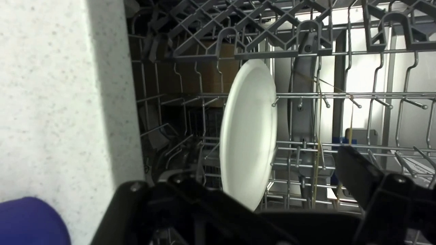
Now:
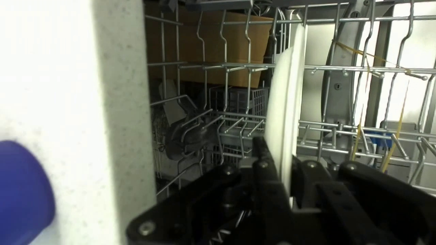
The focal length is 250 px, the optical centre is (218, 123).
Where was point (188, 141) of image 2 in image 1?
[172, 167]
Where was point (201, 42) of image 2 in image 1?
[178, 76]
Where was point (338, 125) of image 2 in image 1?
[303, 143]
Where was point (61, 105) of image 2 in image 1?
[77, 170]
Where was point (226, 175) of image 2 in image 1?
on the gripper
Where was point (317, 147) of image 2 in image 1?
[286, 163]
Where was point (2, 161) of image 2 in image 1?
[32, 216]
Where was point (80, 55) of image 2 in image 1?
[92, 137]
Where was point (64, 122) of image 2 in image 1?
[79, 182]
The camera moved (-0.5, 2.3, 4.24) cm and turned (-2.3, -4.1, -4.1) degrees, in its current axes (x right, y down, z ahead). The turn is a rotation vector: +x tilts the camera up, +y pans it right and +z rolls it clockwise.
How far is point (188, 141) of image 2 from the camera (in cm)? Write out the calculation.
In image 1: (172, 167)
Lens distortion: small
Corrected for the turn = (172, 167) rotated by (2.3, 4.1, 4.1) degrees = (188, 154)
Disparity in y = 154 - 141 = 13 px
Pixels from centre = 154 - 123 = 31 px
Depth = (focal length × move down - pixels from centre × move ahead) / disparity = (250 × 2.3 - 31 × 4.24) / 13 = (575 - 131.44) / 13 = 443.56 / 13 = 34.1 cm
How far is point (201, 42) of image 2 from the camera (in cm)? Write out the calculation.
In image 1: (178, 76)
Lens distortion: small
Corrected for the turn = (178, 76) rotated by (2.3, 4.1, 4.1) degrees = (200, 64)
Disparity in y = 64 - 42 = 22 px
Pixels from centre = 64 - 123 = -59 px
Depth = (focal length × move down - pixels from centre × move ahead) / disparity = (250 × 2.3 - (-59) × 4.24) / 22 = (575 - (-250.16)) / 22 = 825.16 / 22 = 37.5 cm
